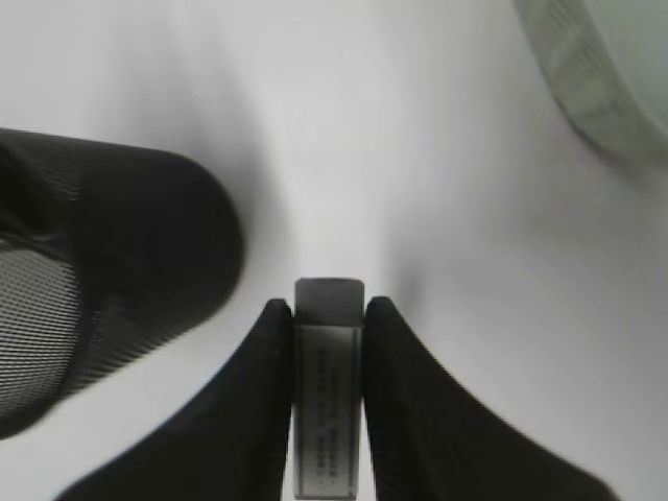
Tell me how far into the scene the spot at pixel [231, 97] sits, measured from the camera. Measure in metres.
0.208

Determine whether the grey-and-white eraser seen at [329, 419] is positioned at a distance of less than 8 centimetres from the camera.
no

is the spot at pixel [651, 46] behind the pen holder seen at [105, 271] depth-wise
yes

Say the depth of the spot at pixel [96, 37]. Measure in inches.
8.6

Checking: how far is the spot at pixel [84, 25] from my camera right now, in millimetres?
218

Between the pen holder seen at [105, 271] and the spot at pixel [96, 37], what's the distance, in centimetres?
13.0

